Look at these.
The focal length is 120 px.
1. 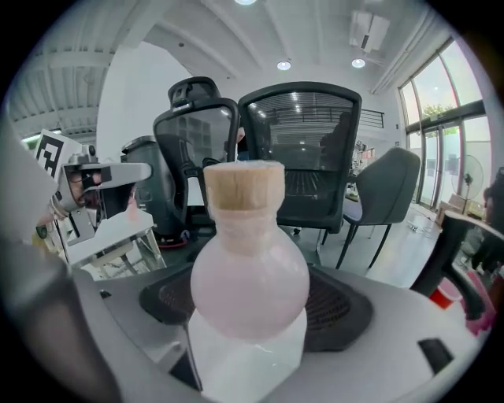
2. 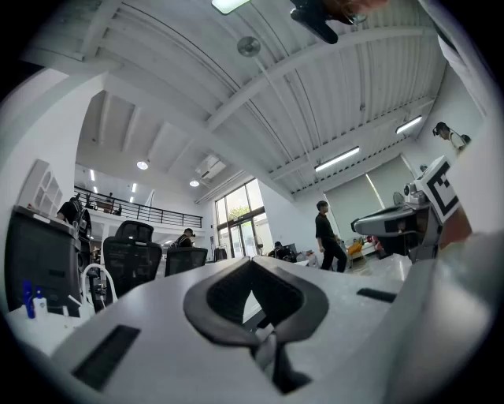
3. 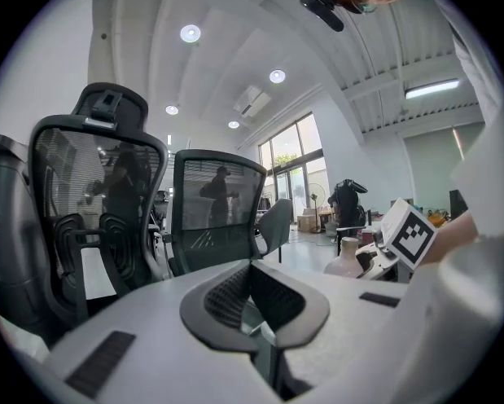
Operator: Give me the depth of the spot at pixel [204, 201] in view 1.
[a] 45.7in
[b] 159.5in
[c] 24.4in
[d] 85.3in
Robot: c
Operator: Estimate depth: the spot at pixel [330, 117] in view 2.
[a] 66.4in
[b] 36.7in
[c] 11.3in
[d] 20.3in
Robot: a
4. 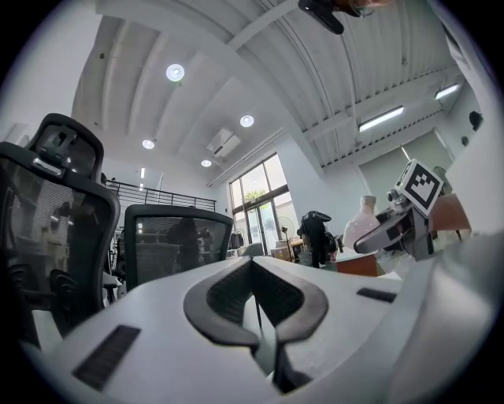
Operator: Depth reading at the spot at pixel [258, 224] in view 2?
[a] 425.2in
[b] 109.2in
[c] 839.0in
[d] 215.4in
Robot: d
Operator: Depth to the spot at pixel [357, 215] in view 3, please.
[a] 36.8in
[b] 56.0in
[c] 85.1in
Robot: c
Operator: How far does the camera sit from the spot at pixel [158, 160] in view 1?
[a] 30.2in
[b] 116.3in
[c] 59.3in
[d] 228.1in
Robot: a
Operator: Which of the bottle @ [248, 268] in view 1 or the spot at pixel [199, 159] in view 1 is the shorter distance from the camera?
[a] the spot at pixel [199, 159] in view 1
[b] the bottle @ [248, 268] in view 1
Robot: b
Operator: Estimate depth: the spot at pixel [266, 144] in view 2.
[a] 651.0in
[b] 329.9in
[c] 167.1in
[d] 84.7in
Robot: d
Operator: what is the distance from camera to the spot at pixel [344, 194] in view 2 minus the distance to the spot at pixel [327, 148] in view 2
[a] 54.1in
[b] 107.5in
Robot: a
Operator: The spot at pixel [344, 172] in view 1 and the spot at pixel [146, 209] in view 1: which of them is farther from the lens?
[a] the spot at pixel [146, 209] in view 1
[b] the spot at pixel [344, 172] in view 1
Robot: a
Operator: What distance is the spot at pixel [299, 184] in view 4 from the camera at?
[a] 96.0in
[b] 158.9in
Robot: b
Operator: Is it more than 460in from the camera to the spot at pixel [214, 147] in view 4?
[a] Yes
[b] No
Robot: b
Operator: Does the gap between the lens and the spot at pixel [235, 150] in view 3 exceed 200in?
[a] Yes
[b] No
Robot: a
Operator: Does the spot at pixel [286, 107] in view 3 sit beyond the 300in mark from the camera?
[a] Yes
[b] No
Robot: b
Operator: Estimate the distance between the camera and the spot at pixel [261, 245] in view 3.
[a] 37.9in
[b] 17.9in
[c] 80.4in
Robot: a
